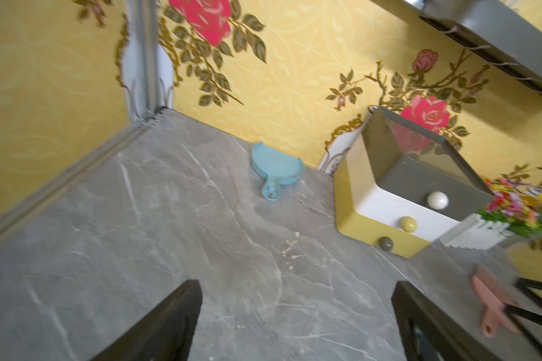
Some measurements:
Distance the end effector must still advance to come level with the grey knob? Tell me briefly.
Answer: About 26.0 centimeters along the axis.
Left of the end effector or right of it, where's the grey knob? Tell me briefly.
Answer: right
